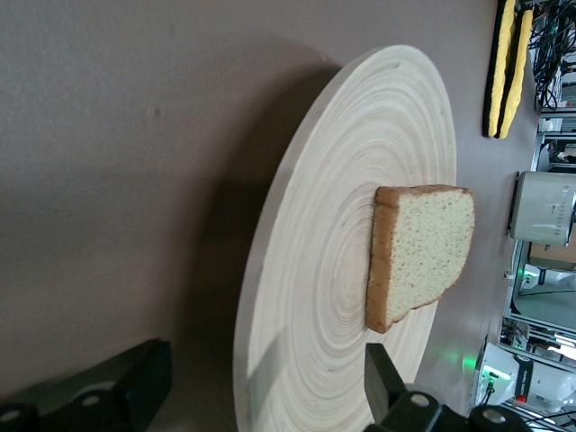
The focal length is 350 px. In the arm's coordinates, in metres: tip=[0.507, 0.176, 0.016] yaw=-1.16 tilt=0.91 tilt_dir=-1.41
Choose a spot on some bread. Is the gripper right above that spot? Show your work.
Bread: pixel (422, 253)
Spot straight below the gripper: (268, 351)
Offset right in the picture ≈ 0.177 m
Offset up in the picture ≈ -0.006 m (as if seen from straight overhead; perspective puts the point's pixel above the landing spot)
Picture right, in the arm's axes = (cos(yaw), sin(yaw)) = (cos(-1.16), sin(-1.16)) = (0.399, -0.917)
Picture up, in the arm's axes = (-sin(yaw), cos(yaw)) = (0.917, 0.399)
Move = offset right × picture right + offset up × picture up = 0.177 × (0.399, -0.917) + (-0.006) × (0.917, 0.399) = (0.065, -0.165) m
New position = tip + move = (0.507, 0.176) + (0.065, -0.165) = (0.572, 0.011) m
Length of the move = √(0.065² + (-0.165)²) = 0.177 m
Lined up (within 0.02 m)? 0.177 ≥ 0.02, so no
